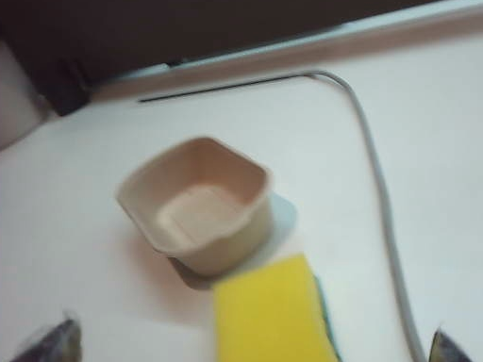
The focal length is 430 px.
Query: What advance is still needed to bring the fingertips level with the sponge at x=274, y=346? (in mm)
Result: Along the tool axis, the sponge at x=274, y=346 sits beyond the tool tip by 92 millimetres.
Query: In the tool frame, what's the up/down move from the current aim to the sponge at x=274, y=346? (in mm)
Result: In the gripper's own frame, the sponge at x=274, y=346's up/down displacement from the approach line is 132 millimetres down.
